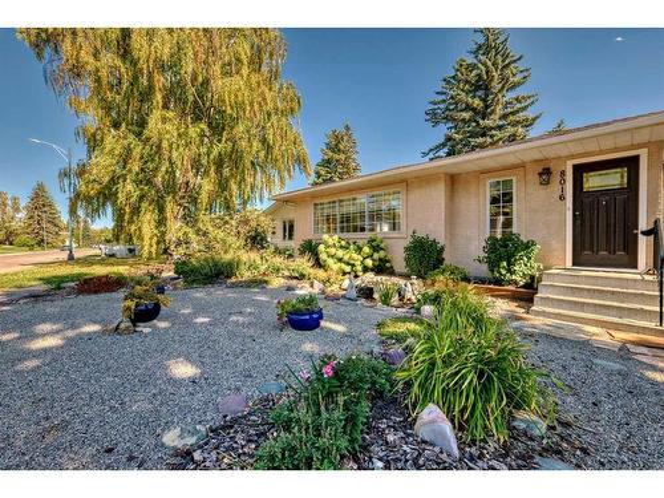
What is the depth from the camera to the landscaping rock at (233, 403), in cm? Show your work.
Edges: (218, 408), (248, 401)
Physical span across the line of sight ≈ 20.6 cm
Span in pixels = sqrt((248 - 218)^2 + (408 - 401)^2) = 31 px
Focal length ≈ 300 px
Distance = focal length * physical span / span in pixels = 300 * 20.6 / 31 = 199.4 cm
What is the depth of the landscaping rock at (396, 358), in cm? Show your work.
Edges: (385, 356), (405, 356)
Physical span across the line of sight ≈ 16.5 cm
Span in pixels = 405 - 385 = 20 px
Distance = focal length * physical span / span in pixels = 300 * 16.5 / 20 = 247.5 cm
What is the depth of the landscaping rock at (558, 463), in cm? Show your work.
Edges: (537, 467), (575, 467)
Physical span across the line of sight ≈ 19.1 cm
Span in pixels = 575 - 537 = 38 px
Distance = focal length * physical span / span in pixels = 300 * 19.1 / 38 = 150.8 cm
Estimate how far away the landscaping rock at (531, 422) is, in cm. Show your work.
Edges: (513, 415), (546, 431)
Physical span across the line of sight ≈ 21.2 cm
Span in pixels = sqrt((546 - 513)^2 + (431 - 415)^2) = 37 px
Distance = focal length * physical span / span in pixels = 300 * 21.2 / 37 = 171.9 cm
